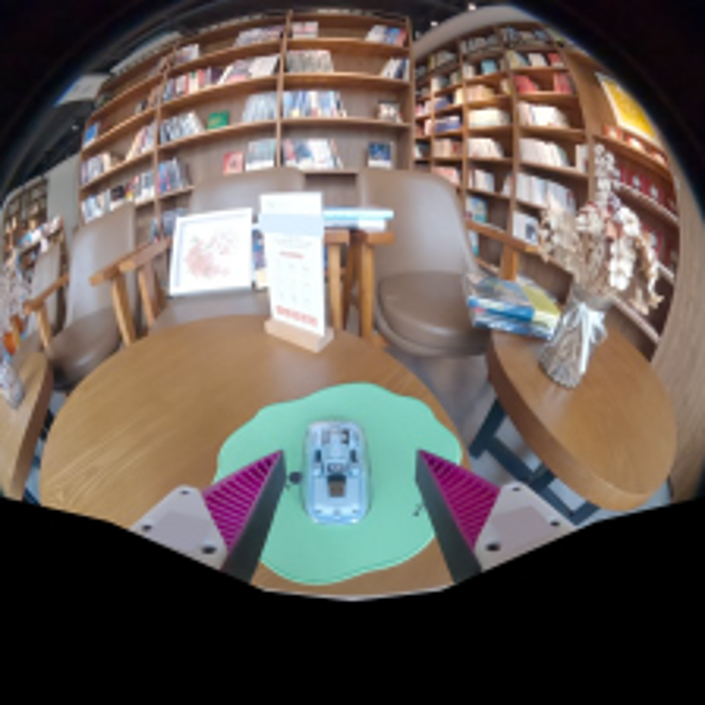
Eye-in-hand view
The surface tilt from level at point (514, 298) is 3°.
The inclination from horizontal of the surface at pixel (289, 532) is 0°.
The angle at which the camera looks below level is 36°.
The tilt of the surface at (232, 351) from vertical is 90°.
